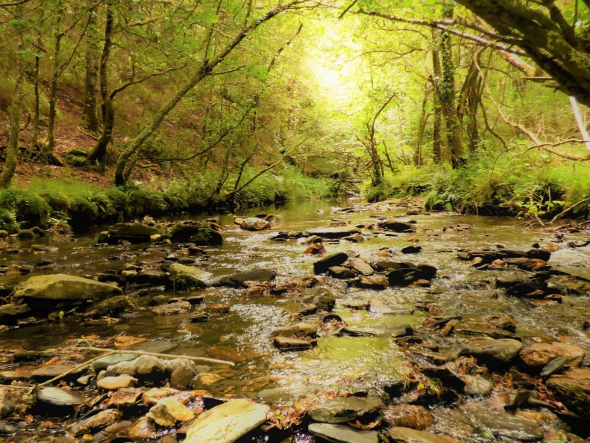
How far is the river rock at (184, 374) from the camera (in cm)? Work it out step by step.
Endpoints: (182, 359), (182, 389)
True span ≈ 20.3 cm
Span in pixels = 389 - 359 = 30 px
Focal length ≈ 370 px
Distance from the camera = focal length × true span / span in pixels = 370 × 20.3 / 30 = 250.4 cm
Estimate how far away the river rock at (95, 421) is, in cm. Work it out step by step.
Endpoints: (72, 432), (119, 411)
True span ≈ 29.0 cm
Span in pixels = √((119 - 72)² + (432 - 411)²) = 51 px
Distance from the camera = focal length × true span / span in pixels = 370 × 29.0 / 51 = 210.4 cm
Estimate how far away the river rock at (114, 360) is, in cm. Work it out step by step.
Endpoints: (94, 370), (135, 355)
True span ≈ 32.3 cm
Span in pixels = √((135 - 94)² + (370 - 355)²) = 44 px
Distance from the camera = focal length × true span / span in pixels = 370 × 32.3 / 44 = 271.6 cm
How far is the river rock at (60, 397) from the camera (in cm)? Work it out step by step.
Endpoints: (37, 393), (83, 401)
True span ≈ 28.7 cm
Span in pixels = √((83 - 37)² + (401 - 393)²) = 47 px
Distance from the camera = focal length × true span / span in pixels = 370 × 28.7 / 47 = 225.9 cm
